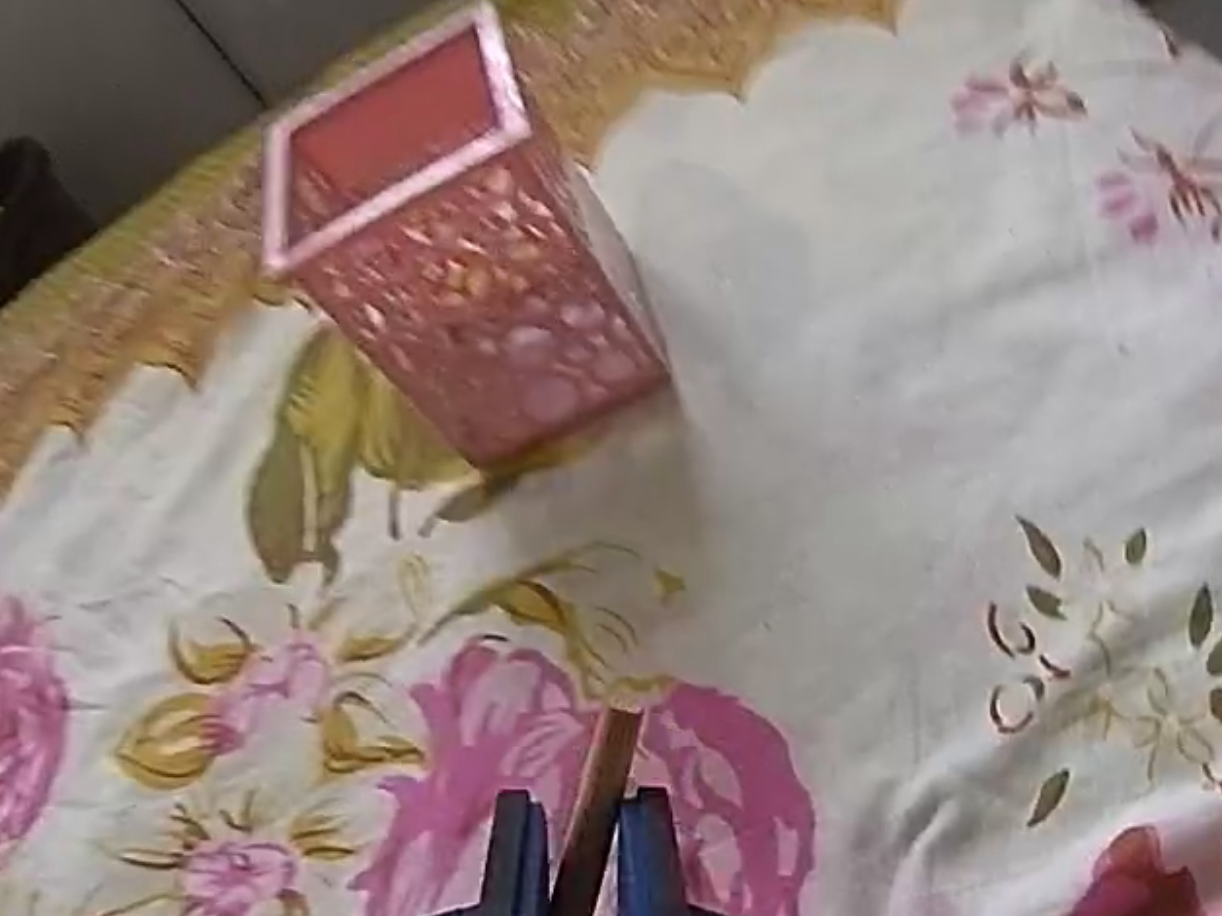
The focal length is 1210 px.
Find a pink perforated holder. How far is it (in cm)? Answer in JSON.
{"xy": [476, 266], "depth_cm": 31.2}
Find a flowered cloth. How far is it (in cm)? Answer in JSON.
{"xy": [1193, 419], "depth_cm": 26.2}
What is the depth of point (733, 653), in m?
0.294
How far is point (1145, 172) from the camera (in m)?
0.309
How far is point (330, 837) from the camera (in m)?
0.322
